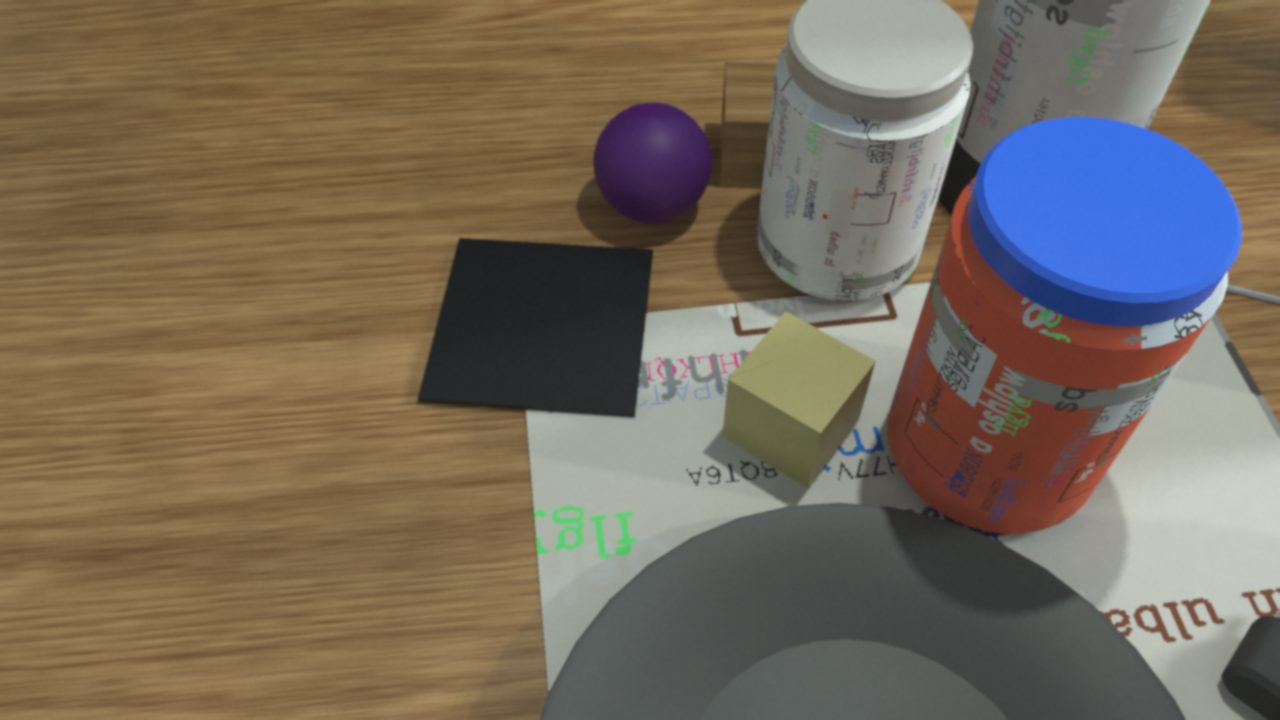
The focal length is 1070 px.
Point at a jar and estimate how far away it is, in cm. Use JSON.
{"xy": [860, 141], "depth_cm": 41.1}
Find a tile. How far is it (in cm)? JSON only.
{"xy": [541, 328], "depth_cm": 48.2}
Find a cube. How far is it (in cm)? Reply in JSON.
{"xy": [796, 398], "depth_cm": 41.1}
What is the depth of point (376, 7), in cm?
63.1
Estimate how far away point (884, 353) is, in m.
0.476
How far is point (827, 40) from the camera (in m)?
0.413
